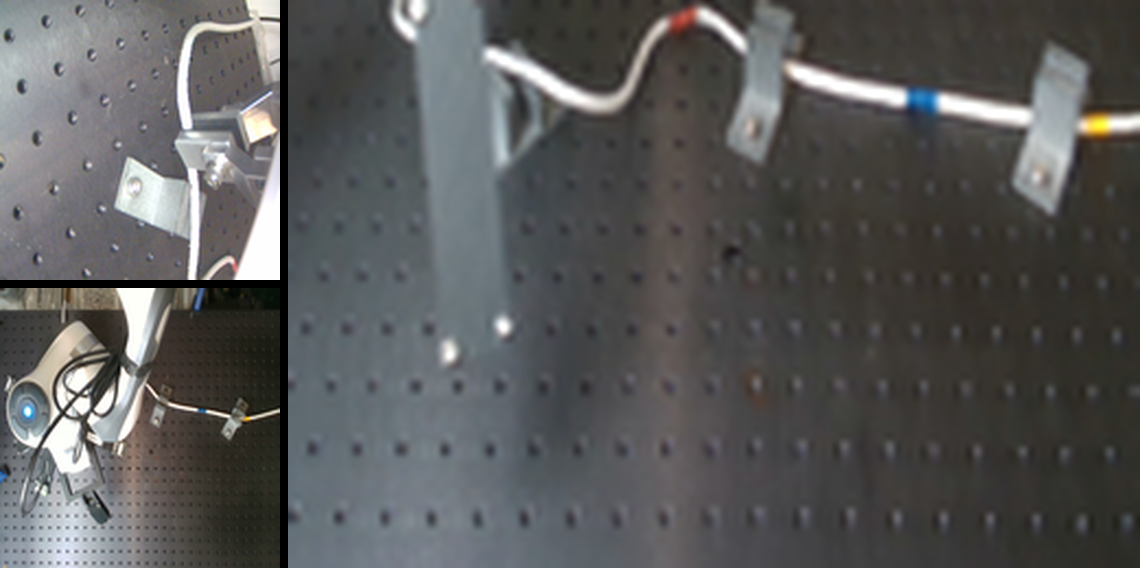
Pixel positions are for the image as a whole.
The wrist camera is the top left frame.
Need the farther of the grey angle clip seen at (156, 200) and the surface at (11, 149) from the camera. grey angle clip seen at (156, 200)
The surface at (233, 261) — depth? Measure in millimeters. 242
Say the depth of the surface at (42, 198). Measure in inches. 5.0
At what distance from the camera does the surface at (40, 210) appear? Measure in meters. 0.125
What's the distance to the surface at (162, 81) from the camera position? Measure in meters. 0.184
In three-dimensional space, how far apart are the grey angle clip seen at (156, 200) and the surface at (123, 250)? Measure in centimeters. 3.9
